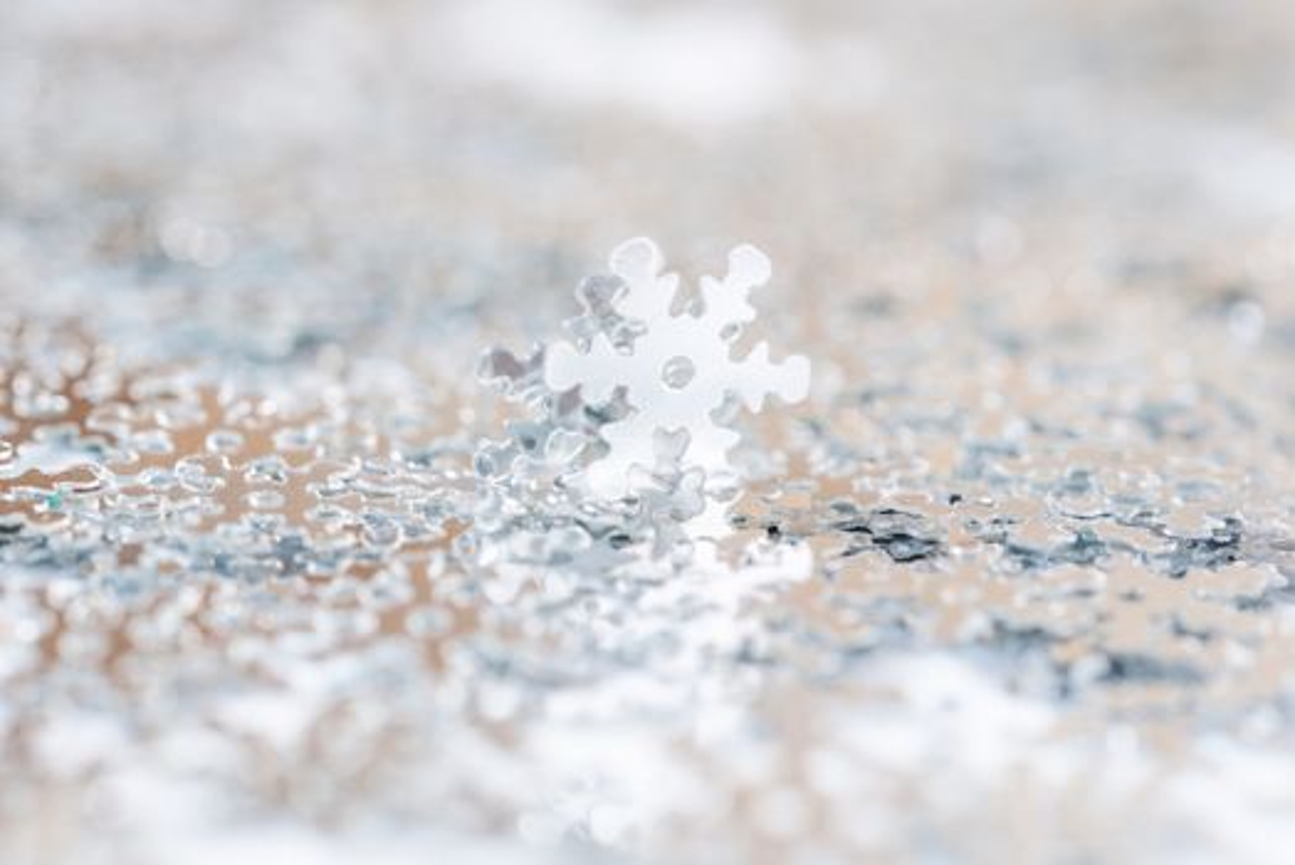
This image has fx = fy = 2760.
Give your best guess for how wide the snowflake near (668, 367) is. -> Around 1.0 cm
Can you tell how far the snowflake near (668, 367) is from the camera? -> Around 9.8 cm
